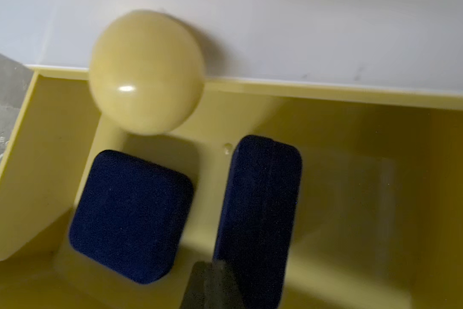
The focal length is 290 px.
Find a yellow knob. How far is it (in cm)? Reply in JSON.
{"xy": [148, 59], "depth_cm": 6.4}
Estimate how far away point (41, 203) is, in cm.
16.8
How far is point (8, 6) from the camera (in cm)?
8.2
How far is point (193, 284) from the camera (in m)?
0.085
